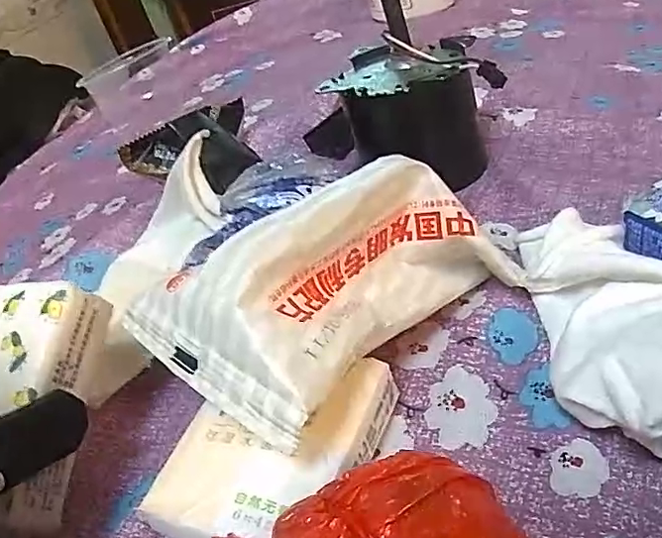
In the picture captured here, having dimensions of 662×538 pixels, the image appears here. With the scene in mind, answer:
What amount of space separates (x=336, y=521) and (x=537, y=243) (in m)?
0.125

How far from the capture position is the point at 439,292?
187mm

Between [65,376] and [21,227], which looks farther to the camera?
[21,227]

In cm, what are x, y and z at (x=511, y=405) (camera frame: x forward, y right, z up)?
(15.6, 4.9, -3.6)

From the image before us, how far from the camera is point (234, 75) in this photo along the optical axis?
56.9 cm

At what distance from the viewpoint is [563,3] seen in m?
0.511

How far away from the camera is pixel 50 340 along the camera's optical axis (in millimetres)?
159

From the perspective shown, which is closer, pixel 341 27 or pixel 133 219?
pixel 133 219

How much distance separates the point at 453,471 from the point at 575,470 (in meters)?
0.044

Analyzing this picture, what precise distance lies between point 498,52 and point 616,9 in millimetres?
169

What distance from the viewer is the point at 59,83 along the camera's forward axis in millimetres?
1481

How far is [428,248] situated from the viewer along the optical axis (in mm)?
185

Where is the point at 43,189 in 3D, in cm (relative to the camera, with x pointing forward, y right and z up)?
(48.1, -24.3, 8.0)

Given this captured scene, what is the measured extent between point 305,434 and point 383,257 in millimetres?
61

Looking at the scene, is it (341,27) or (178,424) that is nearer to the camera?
(178,424)

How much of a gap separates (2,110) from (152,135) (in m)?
1.312

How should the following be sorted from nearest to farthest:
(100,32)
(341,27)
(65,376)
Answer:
1. (65,376)
2. (341,27)
3. (100,32)

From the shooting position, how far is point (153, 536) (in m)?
0.153

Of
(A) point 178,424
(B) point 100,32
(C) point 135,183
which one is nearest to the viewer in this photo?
(A) point 178,424

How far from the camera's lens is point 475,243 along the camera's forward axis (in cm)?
18.2

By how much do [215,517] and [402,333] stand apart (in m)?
0.088

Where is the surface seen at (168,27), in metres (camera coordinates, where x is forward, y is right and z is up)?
(1.746, -0.490, 0.774)

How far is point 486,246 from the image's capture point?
0.183m
